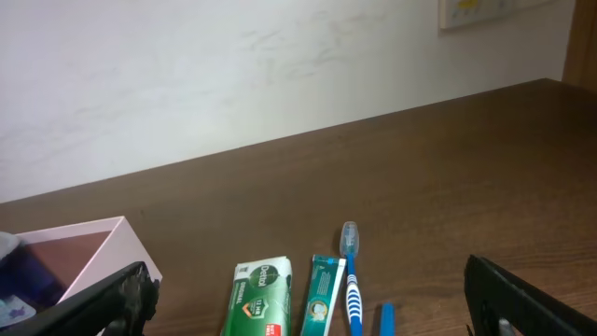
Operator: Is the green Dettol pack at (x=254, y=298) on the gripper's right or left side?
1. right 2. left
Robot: 2
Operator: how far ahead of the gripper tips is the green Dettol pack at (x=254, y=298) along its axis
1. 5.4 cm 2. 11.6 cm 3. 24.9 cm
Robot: 2
